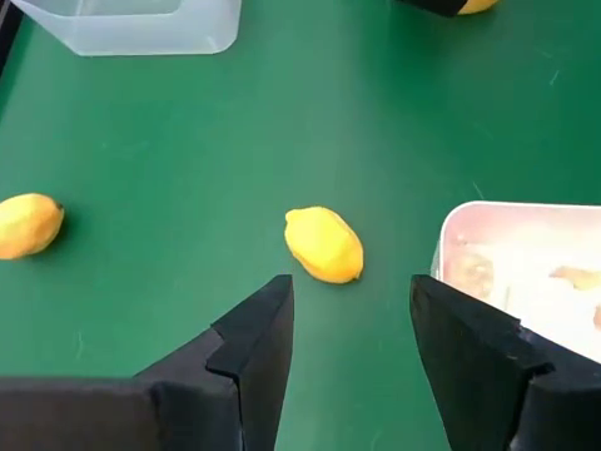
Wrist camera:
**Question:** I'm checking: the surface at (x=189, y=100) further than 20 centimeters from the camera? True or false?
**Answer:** True.

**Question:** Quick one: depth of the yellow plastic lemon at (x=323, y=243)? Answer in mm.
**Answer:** Around 294 millimeters.

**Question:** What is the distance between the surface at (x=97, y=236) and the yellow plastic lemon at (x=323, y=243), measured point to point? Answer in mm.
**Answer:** Around 211 millimeters.

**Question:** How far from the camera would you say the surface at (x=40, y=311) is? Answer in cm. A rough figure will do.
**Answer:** Around 35 centimeters.

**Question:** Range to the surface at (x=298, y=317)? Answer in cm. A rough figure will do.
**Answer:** Around 32 centimeters.

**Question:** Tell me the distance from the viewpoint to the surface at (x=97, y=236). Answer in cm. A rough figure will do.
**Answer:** Around 37 centimeters.

